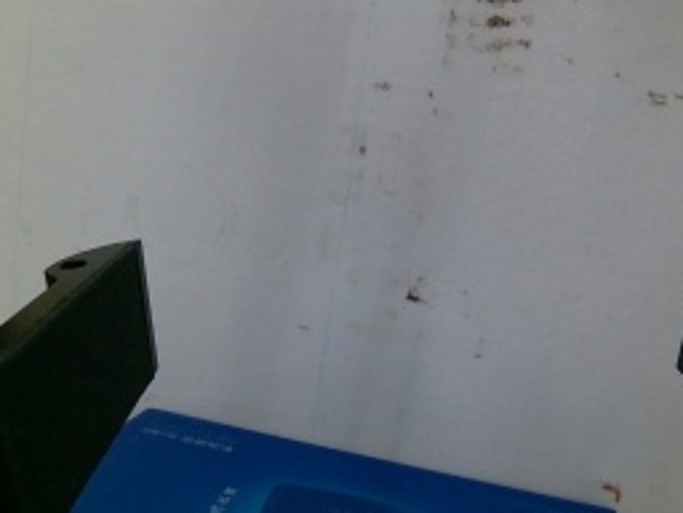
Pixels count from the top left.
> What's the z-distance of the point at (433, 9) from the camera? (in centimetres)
That's 26.9 centimetres.
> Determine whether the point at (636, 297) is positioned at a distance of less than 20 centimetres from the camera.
No.
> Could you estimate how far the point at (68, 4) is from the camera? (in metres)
Around 0.304 metres.
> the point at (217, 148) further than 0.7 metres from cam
No.
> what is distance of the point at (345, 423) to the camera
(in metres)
About 0.298 metres.
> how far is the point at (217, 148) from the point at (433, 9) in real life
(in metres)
I get 0.126 metres.
